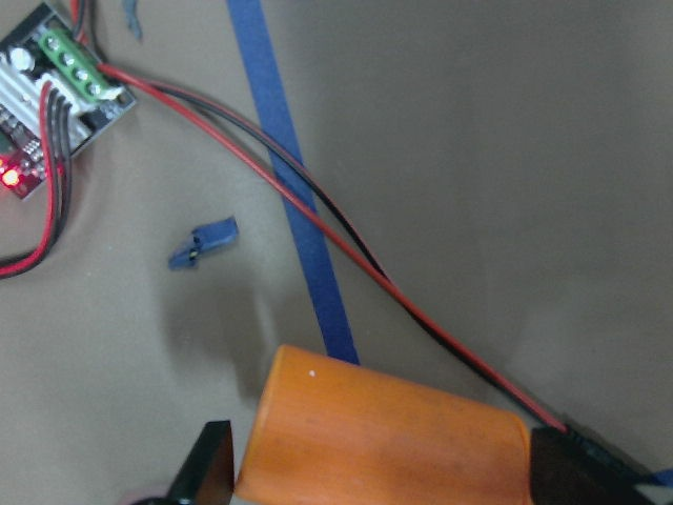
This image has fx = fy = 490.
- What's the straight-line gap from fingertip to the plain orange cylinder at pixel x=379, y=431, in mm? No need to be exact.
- about 29 mm
